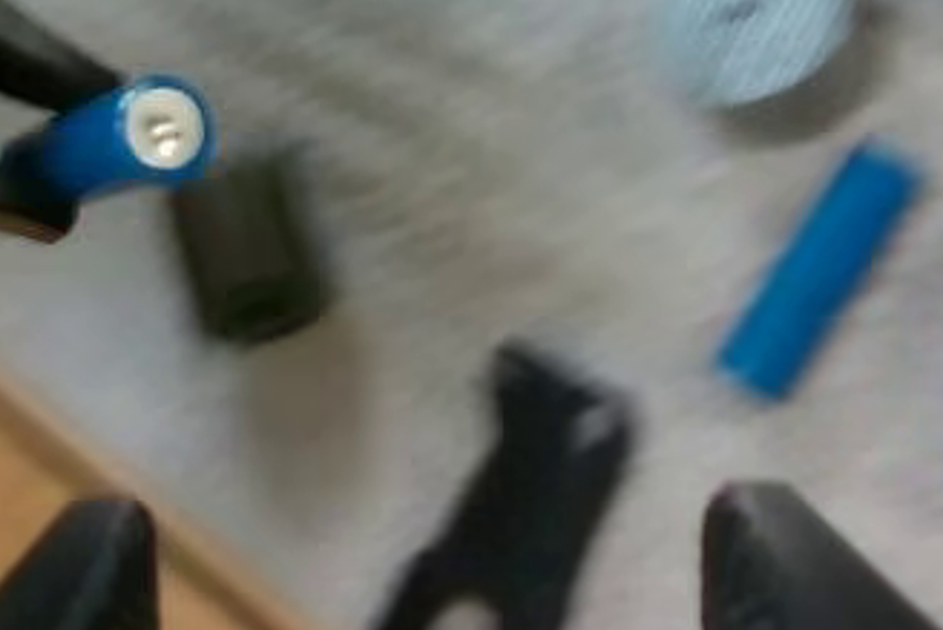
Suppose the black bracket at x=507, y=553 gets carried past the blue cylinder at x=840, y=243 to its far side. Would it go left or right across the image? right
In the camera image, which one lacks the other on its right side: the blue cylinder at x=840, y=243 or the black bracket? the blue cylinder
